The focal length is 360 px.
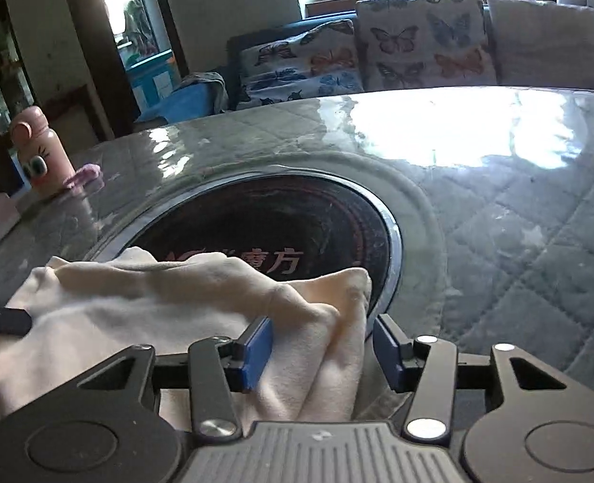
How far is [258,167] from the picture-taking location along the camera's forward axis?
36.0cm

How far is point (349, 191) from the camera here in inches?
11.37

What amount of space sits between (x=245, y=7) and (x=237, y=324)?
2.048 m

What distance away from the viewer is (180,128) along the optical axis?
56.5 cm

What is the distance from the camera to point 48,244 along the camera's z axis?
355 millimetres

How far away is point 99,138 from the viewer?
2.504 m

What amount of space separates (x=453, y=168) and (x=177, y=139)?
0.404 meters

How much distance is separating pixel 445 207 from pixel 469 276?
0.070 m

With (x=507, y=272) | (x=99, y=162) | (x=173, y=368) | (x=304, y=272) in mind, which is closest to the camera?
(x=173, y=368)

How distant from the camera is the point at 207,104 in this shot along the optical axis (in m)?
1.599

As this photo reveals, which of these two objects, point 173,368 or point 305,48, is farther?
point 305,48

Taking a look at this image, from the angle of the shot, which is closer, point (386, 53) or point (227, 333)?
point (227, 333)

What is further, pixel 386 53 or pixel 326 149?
pixel 386 53

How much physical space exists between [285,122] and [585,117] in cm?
38.3

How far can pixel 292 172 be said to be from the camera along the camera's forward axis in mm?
334

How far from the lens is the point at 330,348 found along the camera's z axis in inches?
6.16

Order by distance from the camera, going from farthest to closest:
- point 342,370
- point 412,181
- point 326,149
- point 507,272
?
point 326,149, point 412,181, point 507,272, point 342,370

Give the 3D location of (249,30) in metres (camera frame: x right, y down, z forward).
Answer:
(-0.285, -1.180, 1.761)

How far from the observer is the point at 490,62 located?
131.6 centimetres

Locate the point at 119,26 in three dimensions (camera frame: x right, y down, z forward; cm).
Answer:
(-198.9, -233.3, 305.9)

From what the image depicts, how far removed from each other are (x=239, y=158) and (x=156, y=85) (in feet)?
11.051

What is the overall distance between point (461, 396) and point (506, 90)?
1.464 ft

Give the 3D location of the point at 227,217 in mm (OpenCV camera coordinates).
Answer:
(-60, -21, 303)
